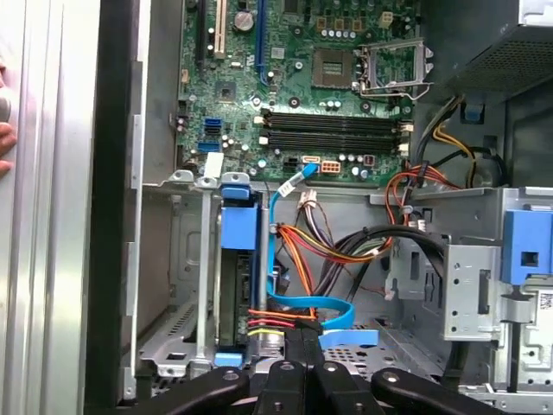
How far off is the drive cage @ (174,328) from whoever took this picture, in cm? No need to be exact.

28 cm

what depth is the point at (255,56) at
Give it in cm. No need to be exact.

36 cm

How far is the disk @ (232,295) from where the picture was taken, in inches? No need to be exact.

9 in

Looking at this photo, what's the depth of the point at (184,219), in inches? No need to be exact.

15 in

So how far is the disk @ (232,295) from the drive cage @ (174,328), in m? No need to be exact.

0.09 m

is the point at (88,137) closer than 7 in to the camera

no

